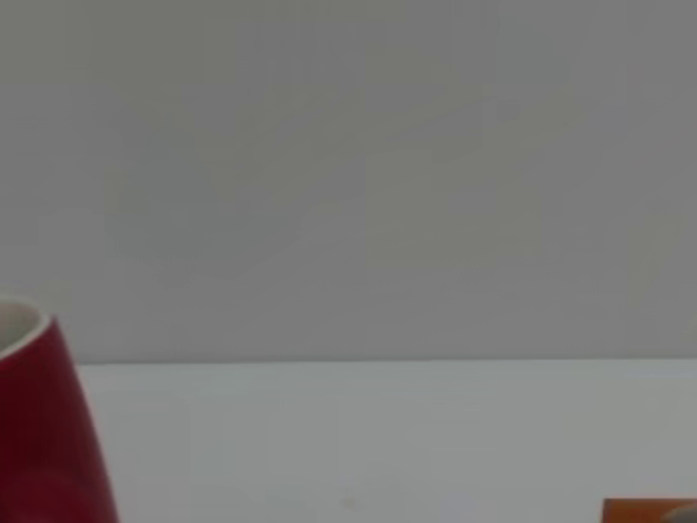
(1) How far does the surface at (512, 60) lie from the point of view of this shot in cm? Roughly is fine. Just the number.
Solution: 43
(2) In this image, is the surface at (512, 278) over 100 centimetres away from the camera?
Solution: no
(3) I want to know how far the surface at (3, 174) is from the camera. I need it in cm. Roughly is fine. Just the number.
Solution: 50
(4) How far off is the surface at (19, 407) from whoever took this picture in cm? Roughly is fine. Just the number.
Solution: 24
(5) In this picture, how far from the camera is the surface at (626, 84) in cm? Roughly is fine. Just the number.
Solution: 42
